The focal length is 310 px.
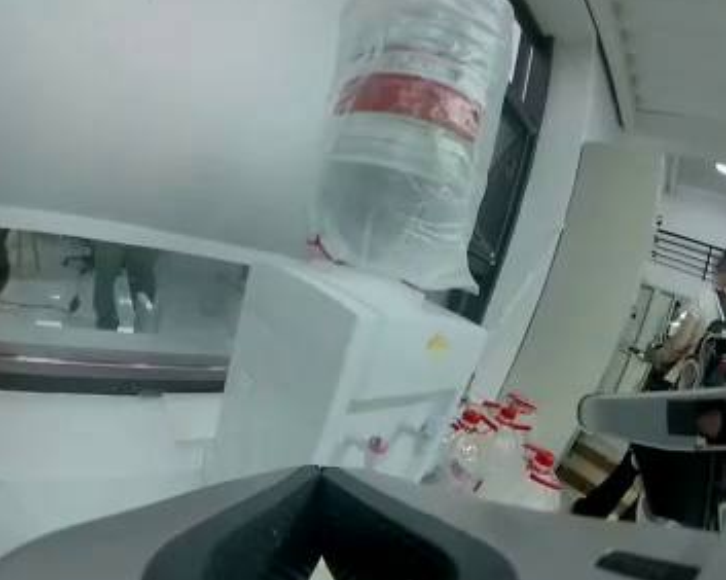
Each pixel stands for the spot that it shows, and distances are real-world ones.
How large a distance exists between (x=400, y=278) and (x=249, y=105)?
64.4cm

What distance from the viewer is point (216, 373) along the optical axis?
0.831 m

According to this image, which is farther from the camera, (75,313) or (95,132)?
(75,313)

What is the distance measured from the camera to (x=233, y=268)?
854mm

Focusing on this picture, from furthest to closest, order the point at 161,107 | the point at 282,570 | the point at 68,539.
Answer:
the point at 161,107 > the point at 282,570 > the point at 68,539

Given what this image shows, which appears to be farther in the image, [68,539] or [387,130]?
[387,130]

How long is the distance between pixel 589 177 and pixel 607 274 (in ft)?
1.580

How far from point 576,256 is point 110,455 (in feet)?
6.004

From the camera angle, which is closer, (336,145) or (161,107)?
(336,145)

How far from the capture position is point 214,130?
68.3 cm

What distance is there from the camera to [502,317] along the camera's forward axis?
1.462 m

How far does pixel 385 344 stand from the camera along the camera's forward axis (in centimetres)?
32.3

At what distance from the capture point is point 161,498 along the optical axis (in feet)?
1.554

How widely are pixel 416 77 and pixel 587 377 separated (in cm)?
143.6

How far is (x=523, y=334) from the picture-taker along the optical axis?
145.4cm

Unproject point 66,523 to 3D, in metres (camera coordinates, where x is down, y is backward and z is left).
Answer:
(0.451, -0.341, 0.563)

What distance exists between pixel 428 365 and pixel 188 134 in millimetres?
736

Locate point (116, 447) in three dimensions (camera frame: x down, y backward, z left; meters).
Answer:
(0.322, -0.472, 0.502)

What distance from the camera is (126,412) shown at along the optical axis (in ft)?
1.906

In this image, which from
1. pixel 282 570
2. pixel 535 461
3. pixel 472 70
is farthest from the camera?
pixel 535 461

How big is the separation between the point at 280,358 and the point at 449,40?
0.460 meters

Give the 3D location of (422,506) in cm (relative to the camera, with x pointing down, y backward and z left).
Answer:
(6.1, -7.7, -1.9)

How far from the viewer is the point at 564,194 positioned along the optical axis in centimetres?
142.6
